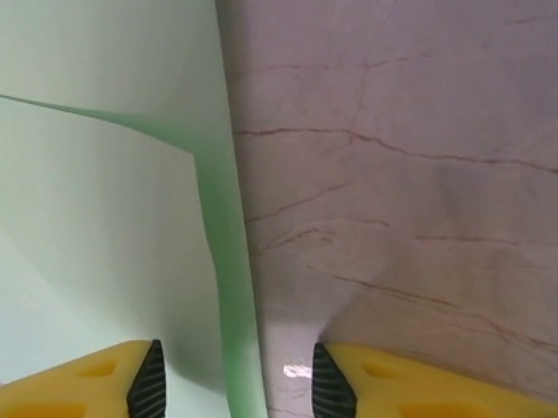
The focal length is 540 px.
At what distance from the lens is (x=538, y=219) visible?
0.066 m

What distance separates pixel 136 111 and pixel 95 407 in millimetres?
43

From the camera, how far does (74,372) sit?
7.6 cm

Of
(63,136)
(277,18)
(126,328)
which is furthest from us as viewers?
(126,328)

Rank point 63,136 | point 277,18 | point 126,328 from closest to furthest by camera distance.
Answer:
point 277,18 < point 63,136 < point 126,328

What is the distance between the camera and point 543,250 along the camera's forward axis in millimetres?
68

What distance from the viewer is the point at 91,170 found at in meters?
0.094

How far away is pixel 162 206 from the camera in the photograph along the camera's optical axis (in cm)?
9.1

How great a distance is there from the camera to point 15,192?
10.8cm

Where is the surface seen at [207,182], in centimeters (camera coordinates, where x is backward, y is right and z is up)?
(-8.4, -1.1, 0.4)

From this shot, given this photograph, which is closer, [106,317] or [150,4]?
[150,4]

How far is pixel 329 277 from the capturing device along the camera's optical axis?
84mm

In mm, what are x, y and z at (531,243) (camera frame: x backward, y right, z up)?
(-68, 30, -4)

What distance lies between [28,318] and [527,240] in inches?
4.59

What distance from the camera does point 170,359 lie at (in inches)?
4.51

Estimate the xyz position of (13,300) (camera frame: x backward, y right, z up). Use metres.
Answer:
(-0.132, -0.067, -0.023)

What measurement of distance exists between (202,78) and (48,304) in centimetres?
7.9

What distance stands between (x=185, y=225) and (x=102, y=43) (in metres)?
0.033

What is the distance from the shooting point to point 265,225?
0.084m

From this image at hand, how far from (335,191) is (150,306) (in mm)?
52

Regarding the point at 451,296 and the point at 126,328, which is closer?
the point at 451,296
